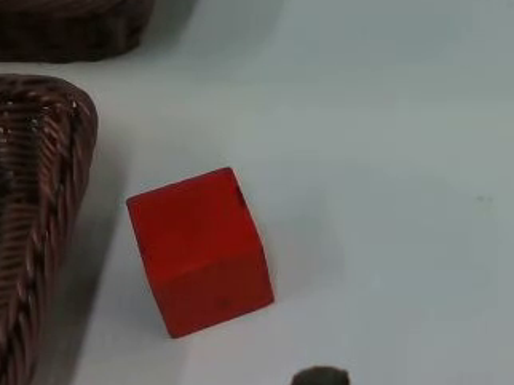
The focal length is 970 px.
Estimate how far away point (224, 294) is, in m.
0.43
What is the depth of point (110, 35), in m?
0.54
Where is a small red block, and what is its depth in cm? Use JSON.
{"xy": [195, 230], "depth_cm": 41.7}
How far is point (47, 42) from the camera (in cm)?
53.7
